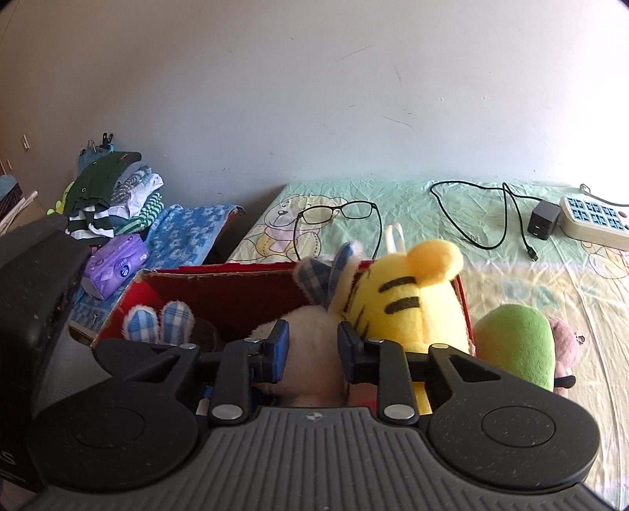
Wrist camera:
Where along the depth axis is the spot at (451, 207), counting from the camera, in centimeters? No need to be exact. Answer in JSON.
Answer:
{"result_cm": 48}
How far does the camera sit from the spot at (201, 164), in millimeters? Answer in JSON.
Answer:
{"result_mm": 704}
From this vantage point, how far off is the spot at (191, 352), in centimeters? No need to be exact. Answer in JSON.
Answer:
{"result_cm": 8}
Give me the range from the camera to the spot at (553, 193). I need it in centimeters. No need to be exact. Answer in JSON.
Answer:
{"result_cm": 45}
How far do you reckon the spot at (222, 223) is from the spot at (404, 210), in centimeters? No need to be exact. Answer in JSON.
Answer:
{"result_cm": 37}
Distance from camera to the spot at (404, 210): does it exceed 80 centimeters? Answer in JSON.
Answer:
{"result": false}
